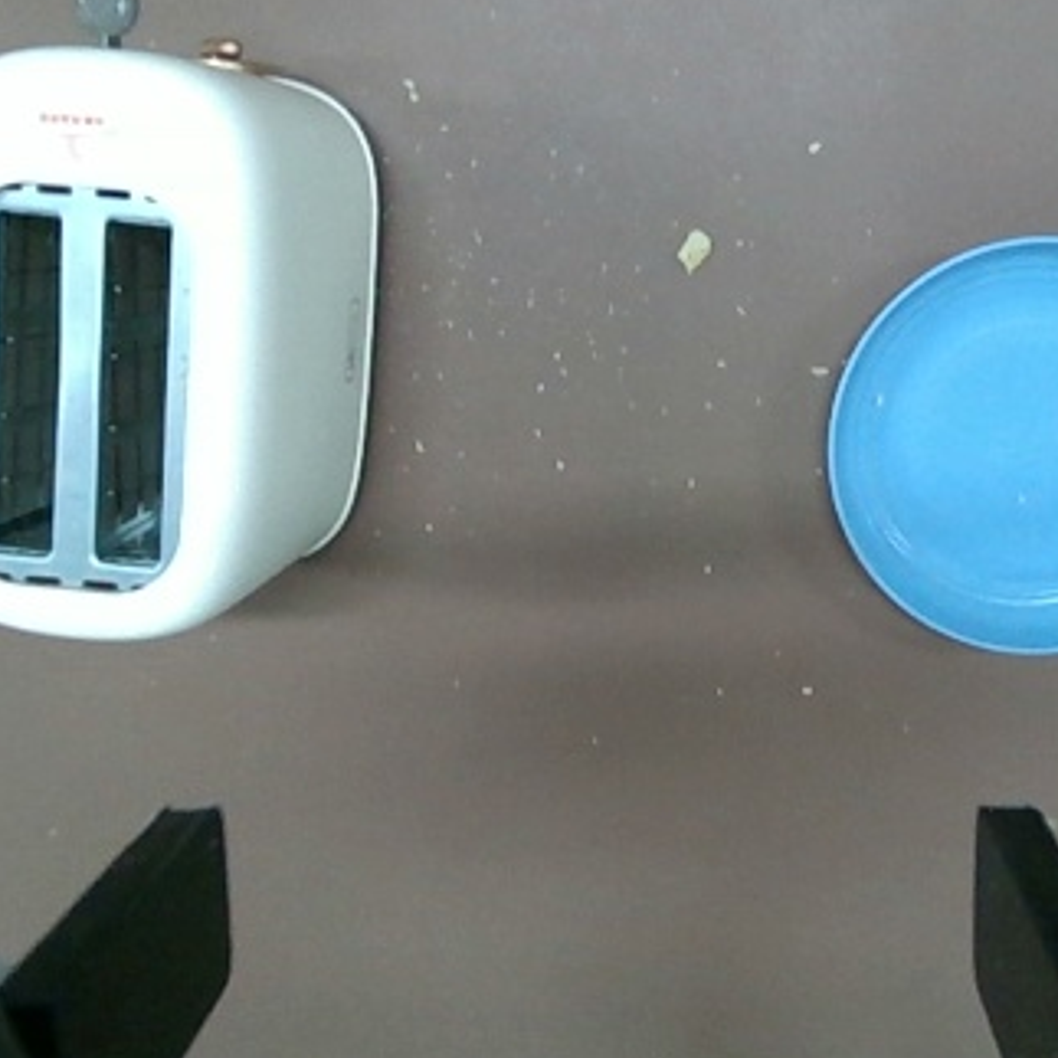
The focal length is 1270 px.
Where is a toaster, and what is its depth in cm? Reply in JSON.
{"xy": [132, 355], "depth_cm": 49.5}
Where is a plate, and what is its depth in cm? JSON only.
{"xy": [1043, 407], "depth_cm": 60.9}
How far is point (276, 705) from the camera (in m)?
0.646
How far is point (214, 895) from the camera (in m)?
0.147
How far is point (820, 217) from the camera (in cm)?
60.8
